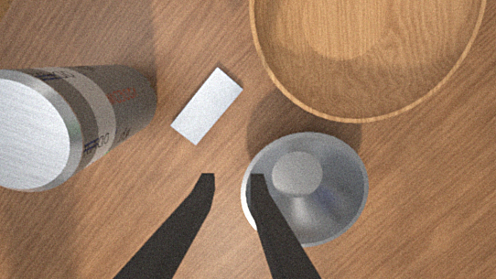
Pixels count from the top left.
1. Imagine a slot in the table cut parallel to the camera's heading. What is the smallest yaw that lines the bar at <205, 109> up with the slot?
41 degrees
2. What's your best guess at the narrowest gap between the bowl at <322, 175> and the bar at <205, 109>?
5 centimeters
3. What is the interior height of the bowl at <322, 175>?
4 centimeters
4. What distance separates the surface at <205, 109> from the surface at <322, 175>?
14 centimeters
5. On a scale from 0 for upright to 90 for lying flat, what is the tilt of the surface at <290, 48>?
53 degrees
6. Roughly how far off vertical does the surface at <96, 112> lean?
0 degrees
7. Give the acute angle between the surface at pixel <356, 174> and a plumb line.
27 degrees
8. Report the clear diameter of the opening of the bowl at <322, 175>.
11 centimeters
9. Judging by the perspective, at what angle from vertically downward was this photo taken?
18 degrees
